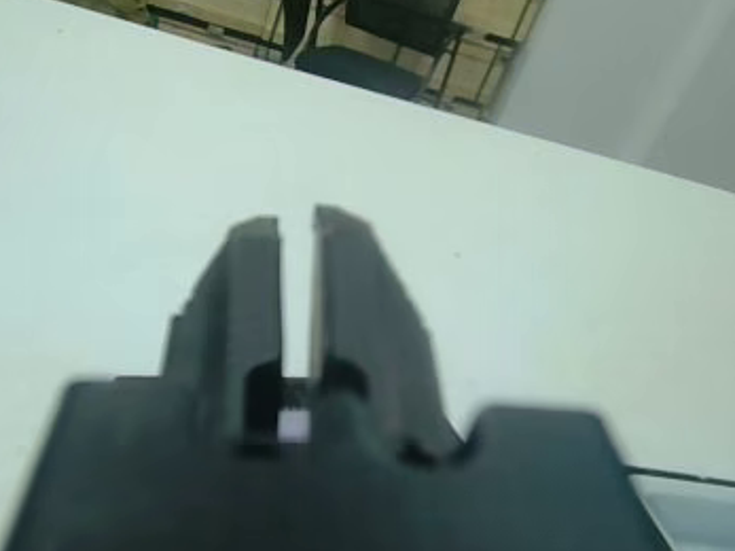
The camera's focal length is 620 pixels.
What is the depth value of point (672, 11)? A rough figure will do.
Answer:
2.56 m
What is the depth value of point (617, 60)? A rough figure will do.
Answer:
2.63 m
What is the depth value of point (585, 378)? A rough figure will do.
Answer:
0.33 m
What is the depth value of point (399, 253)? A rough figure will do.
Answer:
0.39 m
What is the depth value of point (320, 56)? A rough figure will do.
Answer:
2.45 m
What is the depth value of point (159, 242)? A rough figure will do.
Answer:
0.31 m
